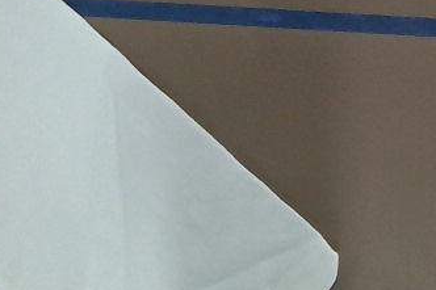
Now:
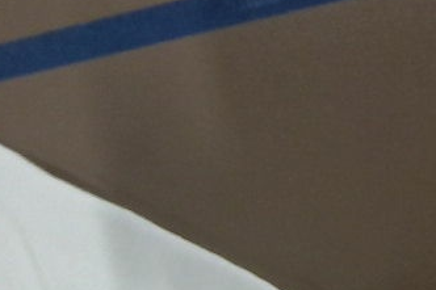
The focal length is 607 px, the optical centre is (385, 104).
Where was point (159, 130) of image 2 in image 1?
[198, 65]
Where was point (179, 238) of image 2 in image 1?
[191, 120]
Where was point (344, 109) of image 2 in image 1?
[291, 81]
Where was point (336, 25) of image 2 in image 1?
[299, 40]
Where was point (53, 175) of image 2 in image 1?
[137, 71]
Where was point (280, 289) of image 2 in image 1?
[234, 159]
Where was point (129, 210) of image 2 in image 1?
[170, 99]
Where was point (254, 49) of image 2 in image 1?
[256, 39]
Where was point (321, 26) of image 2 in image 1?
[291, 38]
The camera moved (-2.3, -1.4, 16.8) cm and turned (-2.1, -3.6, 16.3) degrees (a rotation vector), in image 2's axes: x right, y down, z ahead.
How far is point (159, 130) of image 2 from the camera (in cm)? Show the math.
Same point in image 1: (198, 65)
Lens distortion: small
With the camera's turn undone = (198, 65) rotated by (2.1, 3.6, -16.3) degrees = (232, 92)
Parallax in x = 232 - 159 = 73 px
Pixels from centre = 232 - 385 = -153 px
Depth = (focal length * move right - pixels from centre * move ahead) / parallax = (607 * (-2.3) - (-153) * 16.8) / 73 = (-1396.1 - (-2570.4)) / 73 = 1174.3 / 73 = 16.1 cm
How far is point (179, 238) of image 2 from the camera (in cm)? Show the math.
Same point in image 1: (191, 120)
Lens distortion: small
With the camera's turn undone = (191, 120) rotated by (2.1, 3.6, -16.3) degrees = (241, 145)
Parallax in y = 145 - 238 = -93 px
Pixels from centre = 145 - 104 = 41 px
Depth = (focal length * move down - pixels from centre * move ahead) / parallax = (607 * (-1.4) - 41 * 16.8) / (-93) = (-849.8 - 688.8) / (-93) = -1538.6 / (-93) = 16.5 cm
